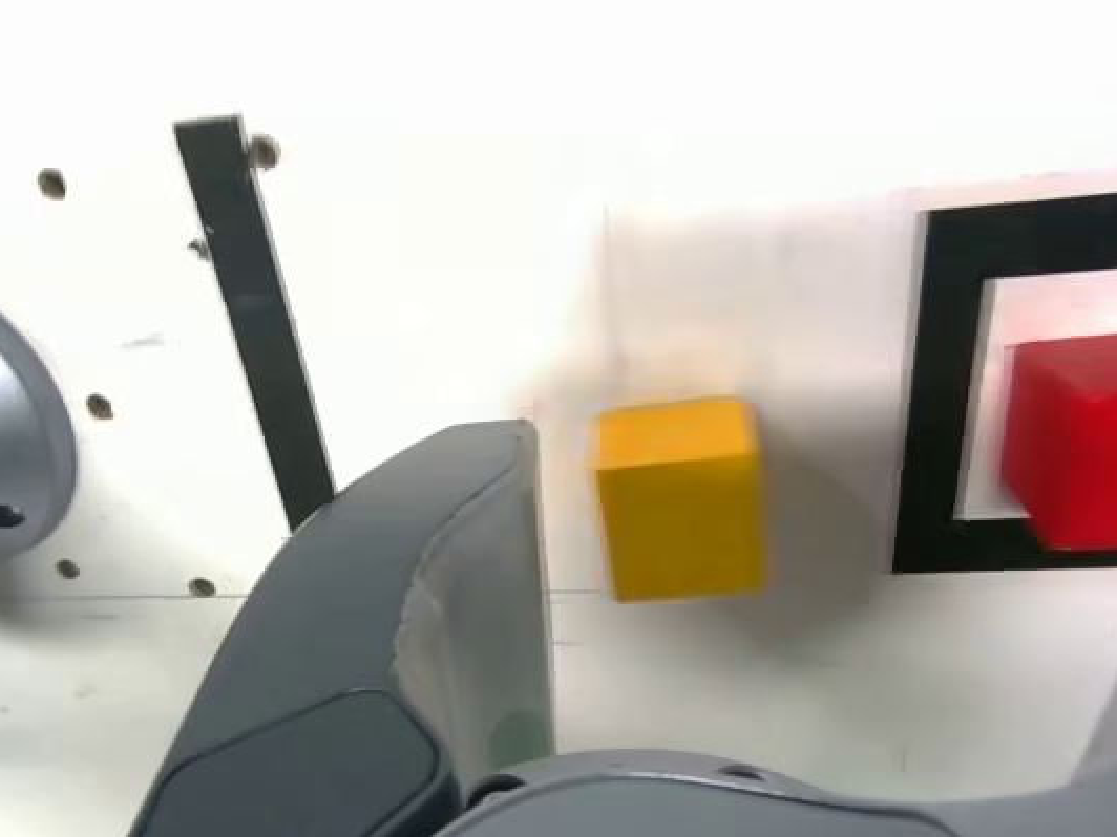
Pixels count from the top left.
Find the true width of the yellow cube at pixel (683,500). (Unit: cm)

4.1cm

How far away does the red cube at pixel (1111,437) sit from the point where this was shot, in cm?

18.0cm

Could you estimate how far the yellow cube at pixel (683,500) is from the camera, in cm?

20.4cm

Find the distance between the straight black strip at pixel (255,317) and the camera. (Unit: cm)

23.9cm

